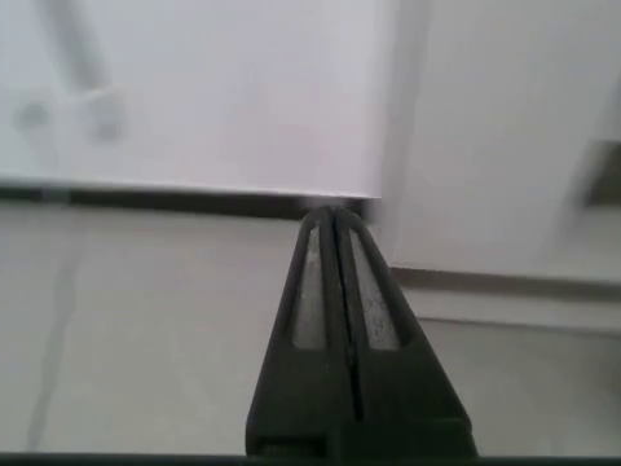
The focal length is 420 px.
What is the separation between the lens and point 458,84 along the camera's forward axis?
392 millimetres

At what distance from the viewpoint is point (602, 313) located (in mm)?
620

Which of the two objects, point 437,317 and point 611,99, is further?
point 437,317

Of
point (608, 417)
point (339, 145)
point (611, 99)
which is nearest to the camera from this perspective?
point (611, 99)

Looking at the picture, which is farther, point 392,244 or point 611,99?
point 392,244

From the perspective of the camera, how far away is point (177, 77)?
62.7 cm

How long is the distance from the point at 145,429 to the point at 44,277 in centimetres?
35.3

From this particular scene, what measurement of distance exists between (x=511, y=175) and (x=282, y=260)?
38.2cm

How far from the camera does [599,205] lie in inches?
24.03

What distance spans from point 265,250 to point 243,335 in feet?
0.541

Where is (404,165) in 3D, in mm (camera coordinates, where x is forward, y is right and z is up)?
(452, 99, 73)

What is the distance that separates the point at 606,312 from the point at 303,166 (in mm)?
511

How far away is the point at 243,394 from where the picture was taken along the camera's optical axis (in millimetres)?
556

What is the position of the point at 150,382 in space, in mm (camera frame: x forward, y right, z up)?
(574, -225, -209)

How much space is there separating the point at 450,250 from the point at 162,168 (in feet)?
1.645

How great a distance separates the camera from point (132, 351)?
1.991 feet

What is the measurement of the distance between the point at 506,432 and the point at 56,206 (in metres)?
0.849

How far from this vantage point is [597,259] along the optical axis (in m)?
0.550

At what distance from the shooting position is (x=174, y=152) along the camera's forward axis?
71.1 centimetres

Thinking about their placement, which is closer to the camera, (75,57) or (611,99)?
(611,99)

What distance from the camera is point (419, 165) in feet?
1.483

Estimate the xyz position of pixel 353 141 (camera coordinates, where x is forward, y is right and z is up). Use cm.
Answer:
(67.7, 6.7, 14.6)

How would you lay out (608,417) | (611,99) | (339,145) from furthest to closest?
(339,145), (608,417), (611,99)
